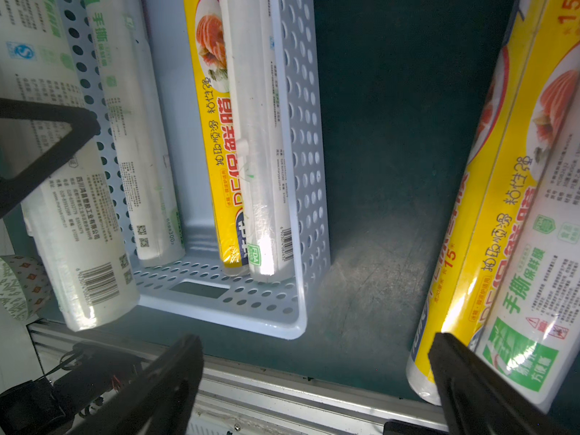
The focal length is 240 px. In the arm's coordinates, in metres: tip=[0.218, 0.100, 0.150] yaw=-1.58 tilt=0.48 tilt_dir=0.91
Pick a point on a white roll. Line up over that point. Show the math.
White roll: pixel (117, 23)
Going straight down, the gripper lands at: (374, 246)
Gap right in the picture ≈ -0.242 m
Gap up in the picture ≈ 0.192 m
Picture right, in the arm's axes = (cos(yaw), sin(yaw)) = (cos(-1.58), sin(-1.58)) = (-0.009, -1.000)
Picture up, in the arm's axes = (-sin(yaw), cos(yaw)) = (1.000, -0.009)
Move = gap right × picture right + gap up × picture up = -0.242 × (-0.009, -1.000) + 0.192 × (1.000, -0.009) = (0.194, 0.240) m
New position = tip + move = (0.218, 0.100) + (0.194, 0.240) = (0.412, 0.340) m
Distance to move = √(0.194² + 0.240²) = 0.309 m
Lined up before the move (within 0.02 m)? 0.309 ≥ 0.02, so no
